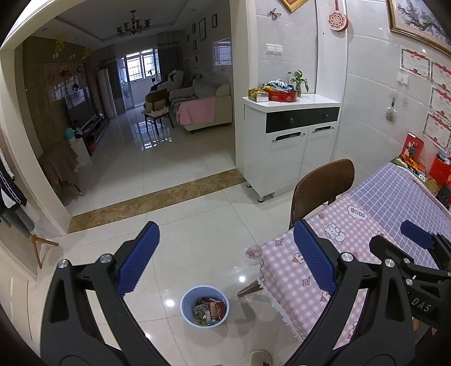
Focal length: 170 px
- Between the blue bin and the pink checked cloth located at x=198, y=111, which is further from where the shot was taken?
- The pink checked cloth, I'd say.
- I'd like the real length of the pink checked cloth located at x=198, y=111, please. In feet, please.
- close to 1.9 ft
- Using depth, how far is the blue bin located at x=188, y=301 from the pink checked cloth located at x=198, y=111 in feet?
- Around 8.0 ft, point to point.
